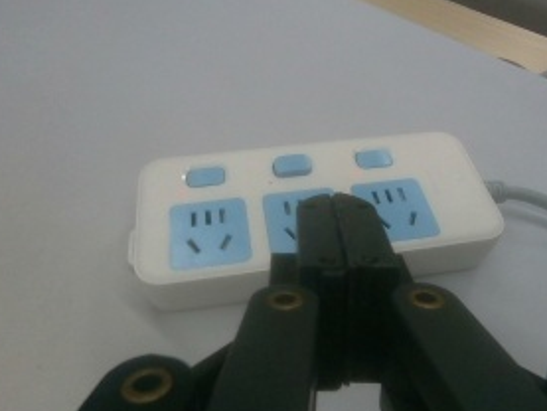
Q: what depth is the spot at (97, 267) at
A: 213 mm
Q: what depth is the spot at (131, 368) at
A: 60 mm
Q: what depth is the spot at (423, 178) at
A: 207 mm
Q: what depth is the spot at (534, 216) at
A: 229 mm
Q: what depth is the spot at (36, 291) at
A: 205 mm
